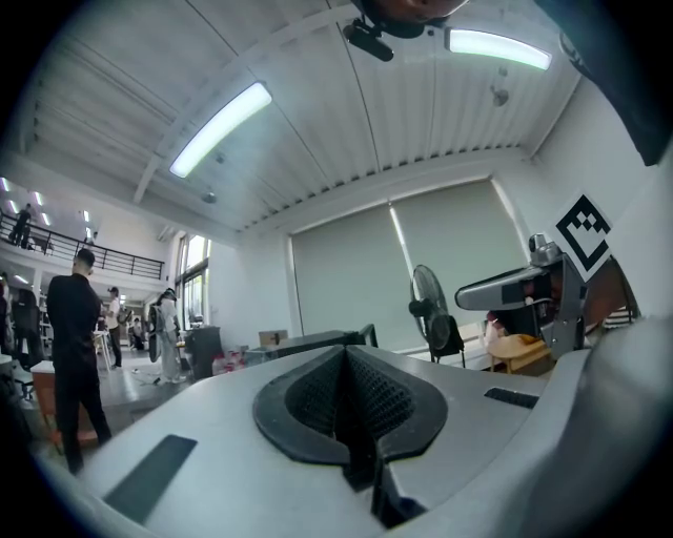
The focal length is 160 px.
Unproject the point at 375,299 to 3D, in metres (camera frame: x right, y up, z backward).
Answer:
(0.518, -0.439, -2.128)

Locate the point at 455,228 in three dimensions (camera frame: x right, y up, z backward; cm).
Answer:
(167.0, 56.6, -192.1)

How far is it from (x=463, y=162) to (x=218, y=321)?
509.1 centimetres

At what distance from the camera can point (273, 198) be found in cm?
210.2

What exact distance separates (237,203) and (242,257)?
1.211 metres

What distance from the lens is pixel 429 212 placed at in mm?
2089

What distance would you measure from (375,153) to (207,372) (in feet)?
13.262

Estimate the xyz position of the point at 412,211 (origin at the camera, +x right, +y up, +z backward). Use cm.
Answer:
(111.6, 85.0, -218.0)

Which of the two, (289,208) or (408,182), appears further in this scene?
(289,208)

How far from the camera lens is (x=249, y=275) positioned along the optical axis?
2708 mm

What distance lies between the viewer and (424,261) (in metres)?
2.013

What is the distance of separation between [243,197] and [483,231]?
3.446 metres

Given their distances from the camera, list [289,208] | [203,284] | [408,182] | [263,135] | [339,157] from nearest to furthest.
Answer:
[263,135], [339,157], [408,182], [289,208], [203,284]

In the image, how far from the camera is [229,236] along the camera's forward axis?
2.646 meters

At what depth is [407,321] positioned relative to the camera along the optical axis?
1937 millimetres

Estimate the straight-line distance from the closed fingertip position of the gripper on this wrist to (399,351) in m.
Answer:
2.200

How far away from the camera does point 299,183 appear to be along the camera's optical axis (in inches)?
76.54

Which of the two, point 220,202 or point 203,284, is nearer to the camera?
point 220,202

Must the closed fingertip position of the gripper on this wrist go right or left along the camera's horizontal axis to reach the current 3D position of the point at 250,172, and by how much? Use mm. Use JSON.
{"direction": "left", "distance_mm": 1063}

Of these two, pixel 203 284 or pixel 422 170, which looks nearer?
pixel 422 170

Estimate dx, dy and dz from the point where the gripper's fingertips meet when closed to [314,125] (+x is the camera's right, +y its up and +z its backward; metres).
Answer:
(-0.236, 1.451, -1.122)

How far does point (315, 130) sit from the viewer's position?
1.290 metres

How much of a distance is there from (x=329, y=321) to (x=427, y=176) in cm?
256.6

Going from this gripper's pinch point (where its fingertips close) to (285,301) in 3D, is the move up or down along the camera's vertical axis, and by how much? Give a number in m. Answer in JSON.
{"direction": "down", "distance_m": 0.455}

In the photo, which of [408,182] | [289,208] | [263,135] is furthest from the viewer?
[289,208]

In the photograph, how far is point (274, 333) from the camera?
2256 mm

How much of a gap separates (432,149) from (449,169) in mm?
412
